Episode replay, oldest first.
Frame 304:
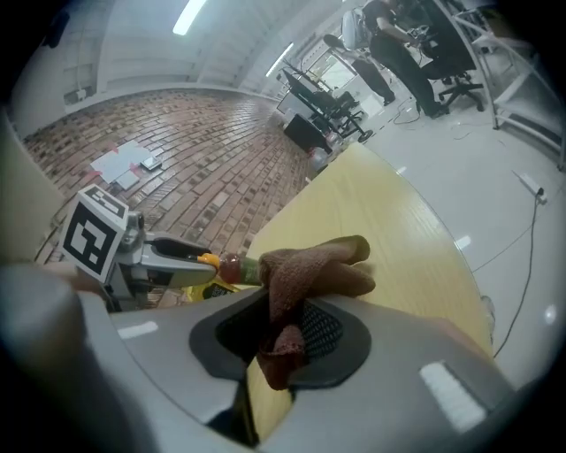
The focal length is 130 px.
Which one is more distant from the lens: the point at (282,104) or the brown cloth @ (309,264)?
the point at (282,104)
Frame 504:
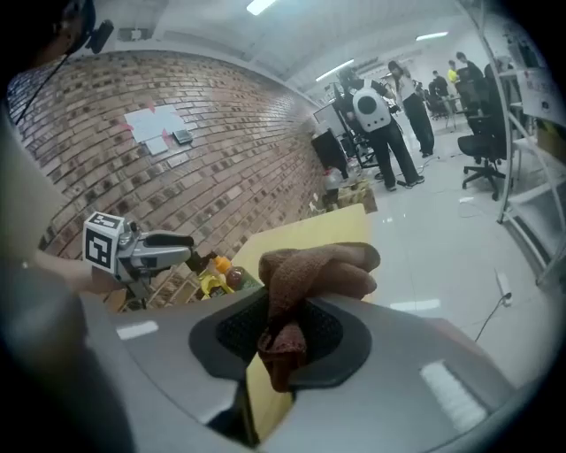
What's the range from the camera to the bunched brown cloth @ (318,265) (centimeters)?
8.4 centimetres
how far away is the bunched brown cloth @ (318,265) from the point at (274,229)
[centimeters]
56.8 centimetres
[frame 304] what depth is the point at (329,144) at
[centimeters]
190.4 centimetres
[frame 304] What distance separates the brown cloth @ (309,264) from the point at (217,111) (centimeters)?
180.4 centimetres
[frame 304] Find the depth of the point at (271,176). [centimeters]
109.7 centimetres
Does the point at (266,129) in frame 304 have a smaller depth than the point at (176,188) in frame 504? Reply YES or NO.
NO
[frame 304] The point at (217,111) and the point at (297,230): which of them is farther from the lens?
the point at (217,111)
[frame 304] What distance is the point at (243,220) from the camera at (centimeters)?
70.7 centimetres
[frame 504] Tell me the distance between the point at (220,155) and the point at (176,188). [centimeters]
34.9 centimetres
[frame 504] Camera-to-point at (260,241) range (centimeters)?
63.6 centimetres
